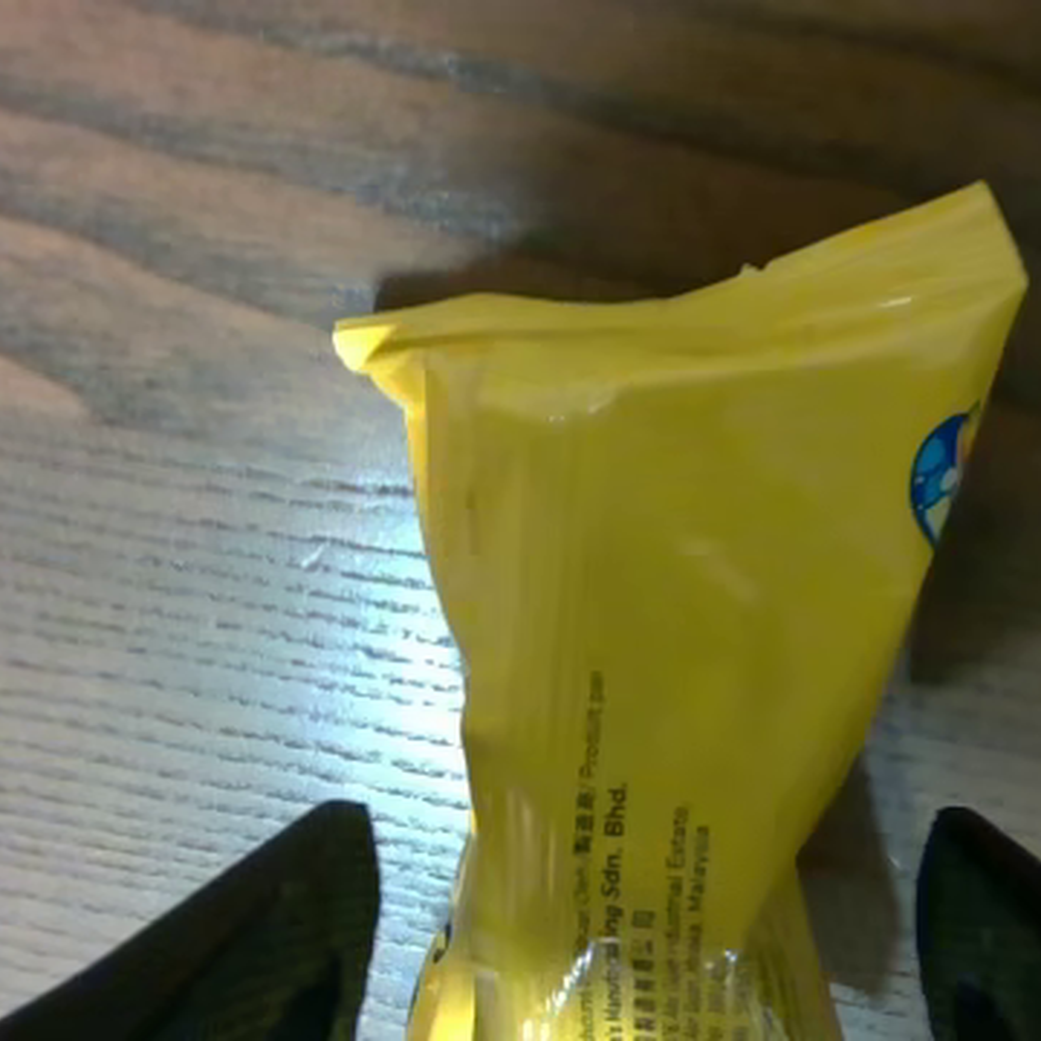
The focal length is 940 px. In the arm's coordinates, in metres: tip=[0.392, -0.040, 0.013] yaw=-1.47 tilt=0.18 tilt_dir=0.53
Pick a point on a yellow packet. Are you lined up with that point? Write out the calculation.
Yellow packet: pixel (686, 452)
Going straight down, the gripper lands at: (631, 854)
Offset right in the picture ≈ 0.004 m
Offset up in the picture ≈ 0.044 m
Picture right, in the arm's axes = (cos(yaw), sin(yaw)) = (cos(-1.47), sin(-1.47)) = (0.101, -0.995)
Picture up, in the arm's axes = (-sin(yaw), cos(yaw)) = (0.995, 0.101)
Move = offset right * picture right + offset up * picture up = 0.004 * (0.101, -0.995) + 0.044 * (0.995, 0.101) = (0.044, 0.000) m
New position = tip + move = (0.392, -0.040) + (0.044, 0.000) = (0.436, -0.040) m
Distance to move = sqrt(0.044^2 + 0.000^2) = 0.044 m
Lined up (within 0.02 m)? 0.044 >= 0.02, so no
